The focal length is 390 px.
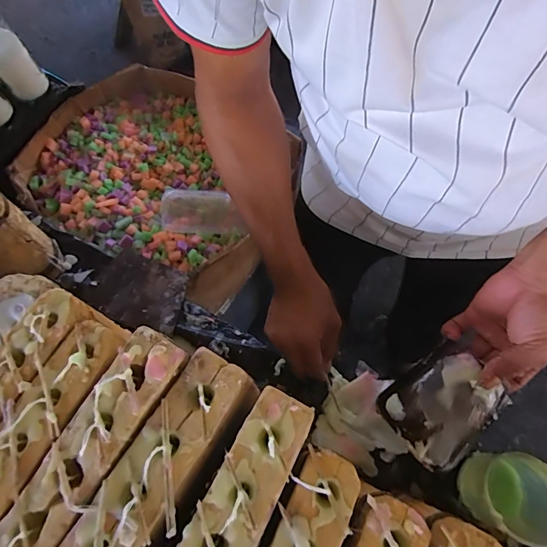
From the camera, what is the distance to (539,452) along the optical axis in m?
1.161

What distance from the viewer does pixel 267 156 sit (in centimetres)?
42.2

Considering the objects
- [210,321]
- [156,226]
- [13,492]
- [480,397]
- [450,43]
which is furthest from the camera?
[156,226]

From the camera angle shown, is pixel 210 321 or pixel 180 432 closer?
pixel 180 432

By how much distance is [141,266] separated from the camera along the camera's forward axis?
57.2cm

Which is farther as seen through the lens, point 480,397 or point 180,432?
point 480,397

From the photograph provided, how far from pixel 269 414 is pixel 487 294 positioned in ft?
0.838

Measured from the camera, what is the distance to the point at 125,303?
21.74 inches

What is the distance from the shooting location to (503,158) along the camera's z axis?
264 millimetres

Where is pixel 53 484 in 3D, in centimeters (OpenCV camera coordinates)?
(-15.7, 14.9, 30.3)

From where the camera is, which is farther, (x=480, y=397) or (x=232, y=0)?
(x=480, y=397)

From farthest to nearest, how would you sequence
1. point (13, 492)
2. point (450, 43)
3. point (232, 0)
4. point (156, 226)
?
point (156, 226), point (13, 492), point (232, 0), point (450, 43)

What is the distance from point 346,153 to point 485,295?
21.2 cm

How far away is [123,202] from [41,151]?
0.196 meters

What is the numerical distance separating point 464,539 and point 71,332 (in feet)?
1.095

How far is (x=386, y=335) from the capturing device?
4.050ft

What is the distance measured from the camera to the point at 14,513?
0.984 feet

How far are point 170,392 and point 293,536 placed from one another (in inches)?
5.20

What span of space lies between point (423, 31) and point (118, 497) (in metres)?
0.359

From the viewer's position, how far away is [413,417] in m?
0.397

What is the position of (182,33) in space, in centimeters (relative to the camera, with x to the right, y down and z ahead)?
(-7.9, -20.8, 31.9)

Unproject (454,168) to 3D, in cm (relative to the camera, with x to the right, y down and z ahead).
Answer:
(12.9, -7.6, 27.0)

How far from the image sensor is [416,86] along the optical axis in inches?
9.16
